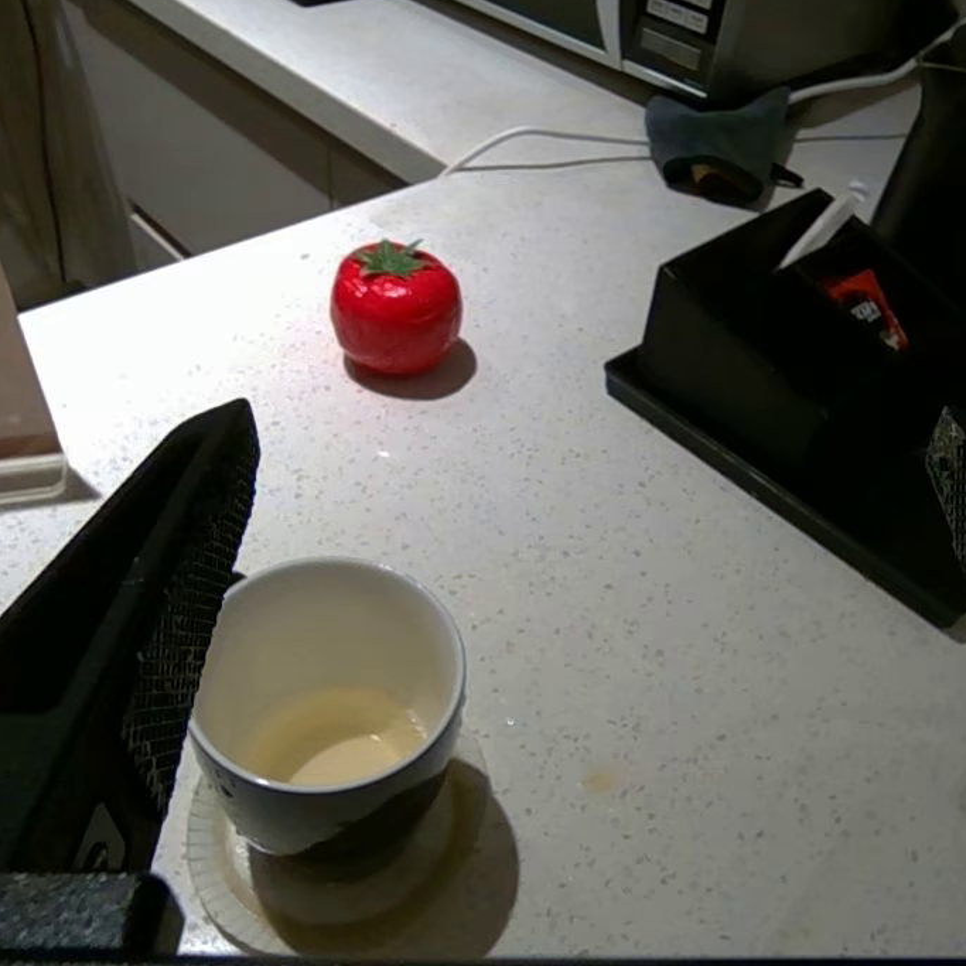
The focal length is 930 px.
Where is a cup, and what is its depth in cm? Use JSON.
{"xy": [333, 682], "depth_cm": 36.3}
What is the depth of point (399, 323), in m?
0.52
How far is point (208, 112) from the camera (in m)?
1.12
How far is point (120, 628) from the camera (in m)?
0.09
